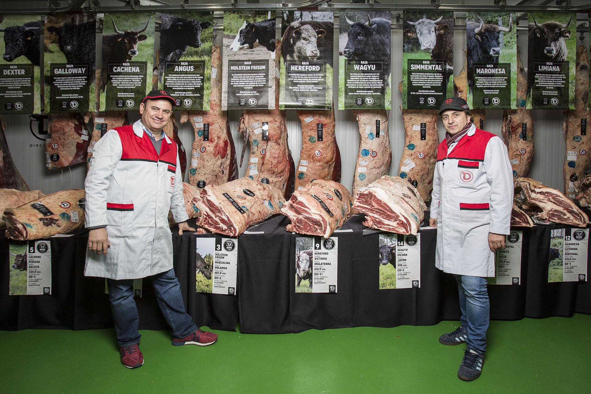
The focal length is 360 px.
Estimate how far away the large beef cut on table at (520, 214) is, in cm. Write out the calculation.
Edge pixels: (513, 202), (513, 226)
Physical span: about 22.5 cm
Apparent span = 226 - 202 = 24 px
Distance from the camera = focal length * physical span / apparent span = 360 * 22.5 / 24 = 337.5 cm
